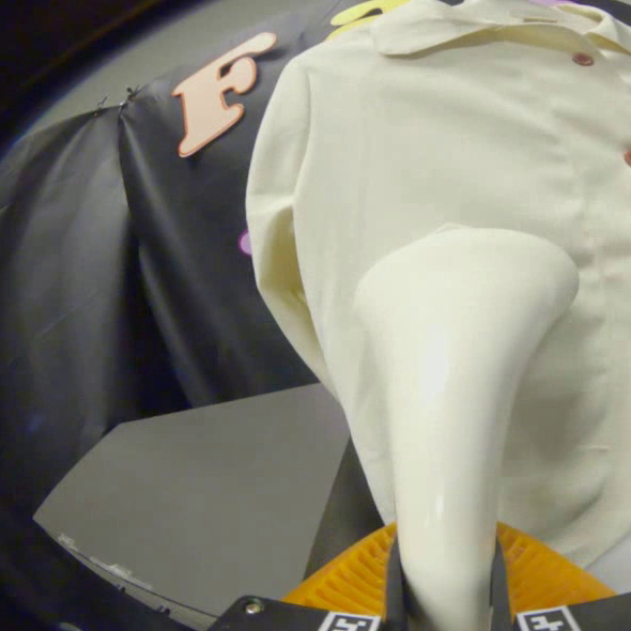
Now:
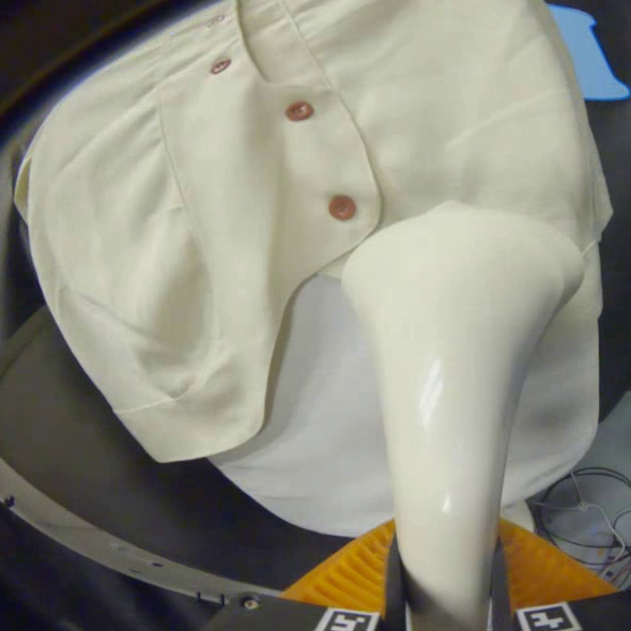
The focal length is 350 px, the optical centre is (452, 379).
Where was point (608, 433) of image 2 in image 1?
out of view
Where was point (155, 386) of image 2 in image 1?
hidden
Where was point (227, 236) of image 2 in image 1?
out of view
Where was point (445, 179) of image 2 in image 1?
out of view
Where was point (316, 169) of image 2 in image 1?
out of view
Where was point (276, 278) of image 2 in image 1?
out of view
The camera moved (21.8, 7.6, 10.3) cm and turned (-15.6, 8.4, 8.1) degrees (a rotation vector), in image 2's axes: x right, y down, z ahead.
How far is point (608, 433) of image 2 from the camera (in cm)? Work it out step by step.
Match in image 1: out of view, so can't triangulate
Depth: about 110.9 cm
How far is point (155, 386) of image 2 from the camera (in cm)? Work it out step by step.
Match in image 1: hidden, so can't triangulate
Depth: about 18.7 cm
